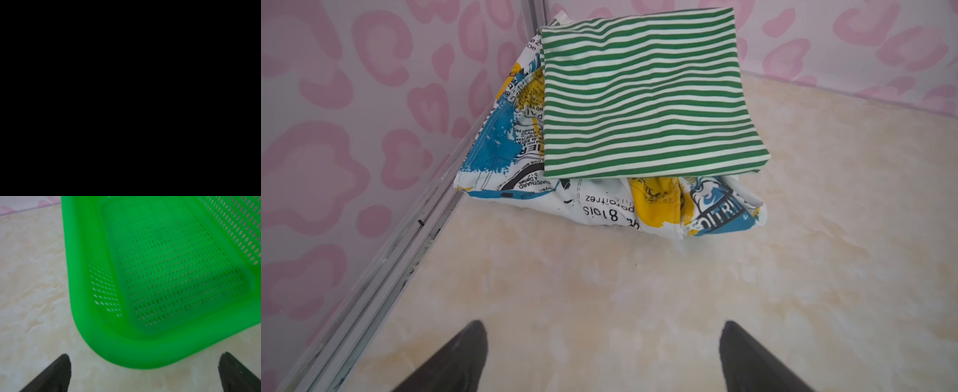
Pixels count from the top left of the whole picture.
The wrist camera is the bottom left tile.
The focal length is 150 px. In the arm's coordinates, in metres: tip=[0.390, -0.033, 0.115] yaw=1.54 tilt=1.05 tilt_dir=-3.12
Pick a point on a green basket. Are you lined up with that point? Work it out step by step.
Green basket: at (67, 232)
Spot straight below the gripper: (143, 364)
Error right in the image ~ -0.085 m
Error up in the image ~ 0.123 m
Image right, in the arm's axes = (cos(yaw), sin(yaw)) = (cos(1.54), sin(1.54)) = (0.031, 1.000)
Image up, in the arm's axes = (-sin(yaw), cos(yaw)) = (-1.000, 0.031)
Move = error right * image right + error up * image up = -0.085 * (0.031, 1.000) + 0.123 * (-1.000, 0.031) = (-0.126, -0.081) m
New position = tip + move = (0.390, -0.033) + (-0.126, -0.081) = (0.264, -0.114) m
Length of the move = sqrt((-0.126)**2 + (-0.081)**2) = 0.150 m
Lined up (within 0.02 m)? 0.150 >= 0.02, so no
